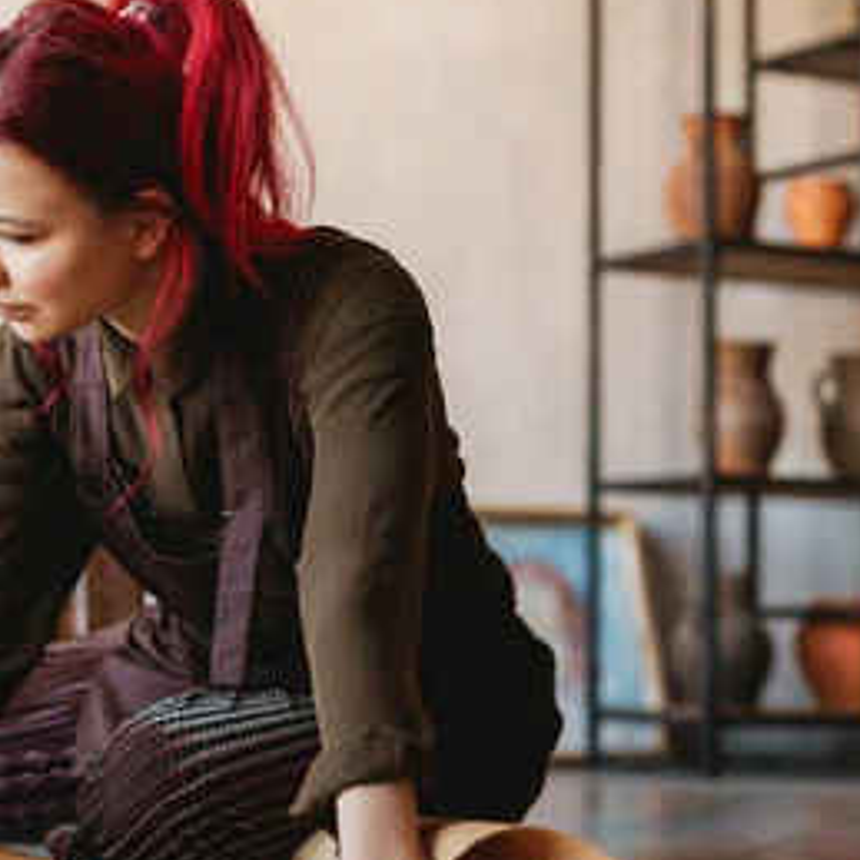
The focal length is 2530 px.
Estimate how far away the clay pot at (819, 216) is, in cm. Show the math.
Edges: (819, 175), (819, 249)
Real span ~ 14.1 cm
Apparent span = 249 - 175 = 74 px
Distance = focal length * real span / apparent span = 2530 * 14.1 / 74 = 482.1 cm
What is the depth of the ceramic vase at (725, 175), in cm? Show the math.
Edges: (725, 111), (725, 238)
Real span ~ 23.4 cm
Apparent span = 238 - 111 = 127 px
Distance = focal length * real span / apparent span = 2530 * 23.4 / 127 = 466.2 cm
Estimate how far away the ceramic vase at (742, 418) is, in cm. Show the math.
Edges: (742, 339), (747, 478)
Real span ~ 26.1 cm
Apparent span = sqrt((747 - 742)**2 + (478 - 339)**2) = 139 px
Distance = focal length * real span / apparent span = 2530 * 26.1 / 139 = 475.1 cm
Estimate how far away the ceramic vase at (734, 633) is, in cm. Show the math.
Edges: (731, 570), (731, 712)
Real span ~ 26.7 cm
Apparent span = 712 - 570 = 142 px
Distance = focal length * real span / apparent span = 2530 * 26.7 / 142 = 475.7 cm
